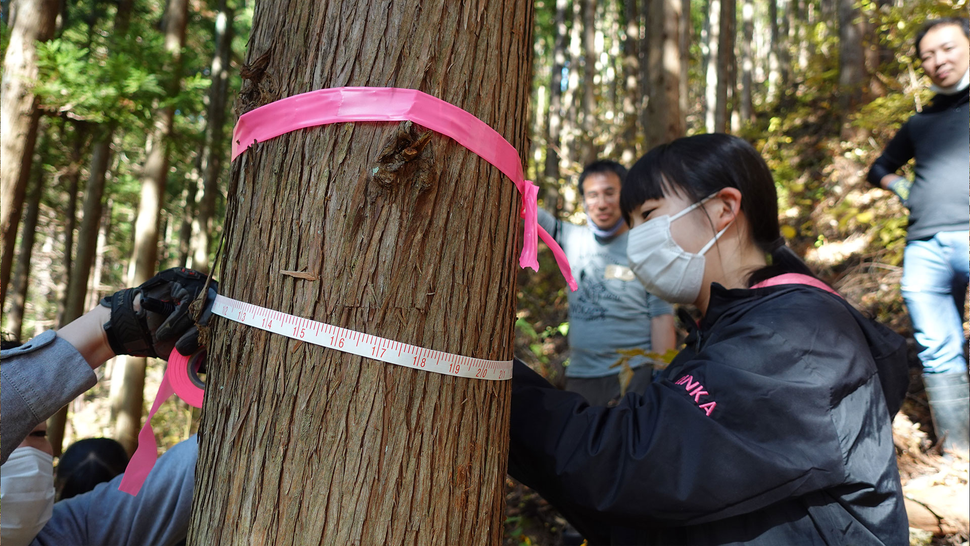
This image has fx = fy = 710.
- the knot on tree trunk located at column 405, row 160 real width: 4.4 cm
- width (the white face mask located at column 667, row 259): 15.6 cm
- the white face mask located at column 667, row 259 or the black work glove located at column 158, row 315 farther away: the white face mask
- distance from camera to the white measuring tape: 57.1 cm
